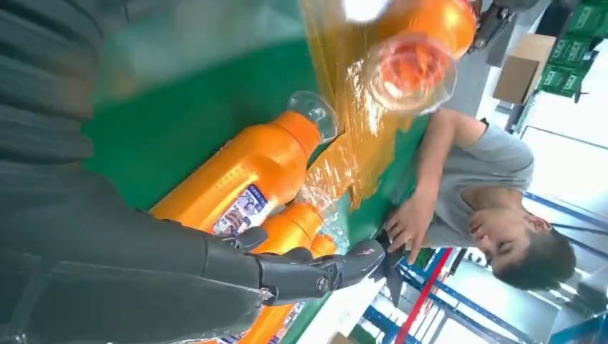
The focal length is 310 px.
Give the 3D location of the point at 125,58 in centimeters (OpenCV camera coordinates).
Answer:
(-11.5, -7.5, 19.7)

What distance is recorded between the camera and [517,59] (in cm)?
120.4

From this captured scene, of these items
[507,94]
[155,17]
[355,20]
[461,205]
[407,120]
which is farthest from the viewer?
[507,94]

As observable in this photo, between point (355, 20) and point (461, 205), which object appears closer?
point (355, 20)

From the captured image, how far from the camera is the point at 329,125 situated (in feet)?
0.99

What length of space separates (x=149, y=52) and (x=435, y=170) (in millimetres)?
687

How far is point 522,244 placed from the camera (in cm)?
73.0

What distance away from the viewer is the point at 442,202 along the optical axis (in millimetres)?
933

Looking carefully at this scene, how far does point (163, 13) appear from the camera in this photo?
20.4 centimetres

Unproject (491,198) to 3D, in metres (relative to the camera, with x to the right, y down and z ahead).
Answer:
(0.494, 0.065, 0.813)

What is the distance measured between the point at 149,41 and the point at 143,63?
15mm

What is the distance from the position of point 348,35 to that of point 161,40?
0.23m

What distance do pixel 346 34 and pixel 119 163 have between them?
277 millimetres

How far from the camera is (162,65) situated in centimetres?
21.7

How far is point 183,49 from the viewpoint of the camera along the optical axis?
224mm

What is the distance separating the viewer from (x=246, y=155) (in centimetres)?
24.6

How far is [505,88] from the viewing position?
1.30 meters

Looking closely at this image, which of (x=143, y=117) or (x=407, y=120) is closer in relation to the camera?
(x=143, y=117)

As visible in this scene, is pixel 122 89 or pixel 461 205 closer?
pixel 122 89

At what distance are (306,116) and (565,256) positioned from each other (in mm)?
767

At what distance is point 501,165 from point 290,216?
0.69 metres

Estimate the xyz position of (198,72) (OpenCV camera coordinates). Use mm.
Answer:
(-82, -80, 240)

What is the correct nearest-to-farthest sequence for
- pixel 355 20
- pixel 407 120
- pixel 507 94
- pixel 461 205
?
1. pixel 355 20
2. pixel 407 120
3. pixel 461 205
4. pixel 507 94
